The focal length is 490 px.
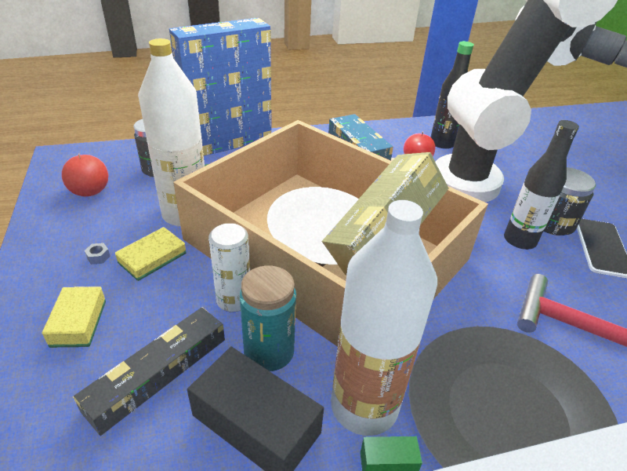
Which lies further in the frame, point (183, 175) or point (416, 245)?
point (183, 175)

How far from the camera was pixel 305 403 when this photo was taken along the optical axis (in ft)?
1.825

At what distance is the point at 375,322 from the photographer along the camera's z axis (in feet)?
1.515

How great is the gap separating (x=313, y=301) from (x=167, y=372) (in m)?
0.211

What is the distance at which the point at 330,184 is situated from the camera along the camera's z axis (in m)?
0.969

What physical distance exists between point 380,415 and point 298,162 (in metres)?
0.573

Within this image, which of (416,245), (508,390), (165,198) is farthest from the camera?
(165,198)

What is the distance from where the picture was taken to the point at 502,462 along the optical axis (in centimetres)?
19.0

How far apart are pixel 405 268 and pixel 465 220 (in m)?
0.335

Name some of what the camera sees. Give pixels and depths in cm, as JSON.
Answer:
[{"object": "box", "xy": [149, 370], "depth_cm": 60.6}, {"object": "bottle", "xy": [170, 125], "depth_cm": 75.3}]

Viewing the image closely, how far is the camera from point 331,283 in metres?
0.628

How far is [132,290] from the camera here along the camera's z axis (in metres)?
0.755

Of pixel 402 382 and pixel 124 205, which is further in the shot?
pixel 124 205

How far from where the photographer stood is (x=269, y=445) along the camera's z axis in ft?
1.695

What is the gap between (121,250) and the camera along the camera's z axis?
78.7 cm

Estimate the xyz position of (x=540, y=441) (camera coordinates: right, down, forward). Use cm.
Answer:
(27.7, 25.1, 59.4)

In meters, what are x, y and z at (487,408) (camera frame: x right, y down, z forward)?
(0.223, 0.222, 0.624)

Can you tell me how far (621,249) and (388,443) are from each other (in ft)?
1.994
